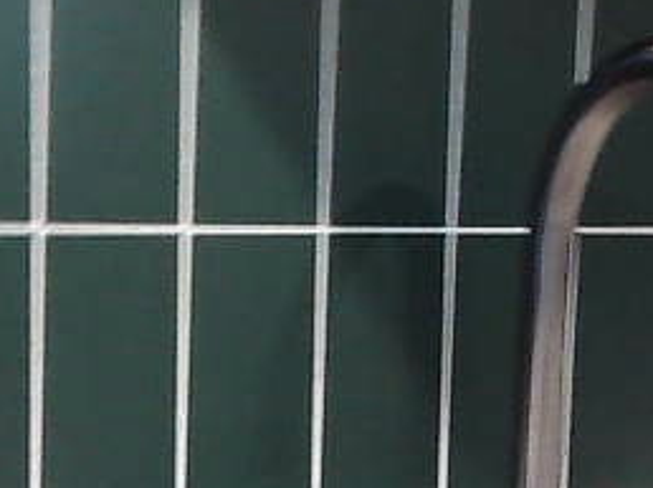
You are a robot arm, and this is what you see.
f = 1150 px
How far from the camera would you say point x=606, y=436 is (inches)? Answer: 27.5
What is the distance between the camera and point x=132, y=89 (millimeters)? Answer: 591
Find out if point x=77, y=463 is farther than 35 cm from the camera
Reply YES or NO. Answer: YES
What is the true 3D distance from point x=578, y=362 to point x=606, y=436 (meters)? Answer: 0.050
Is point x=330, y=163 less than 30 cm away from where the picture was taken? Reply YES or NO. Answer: NO
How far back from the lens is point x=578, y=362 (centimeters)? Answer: 68.8
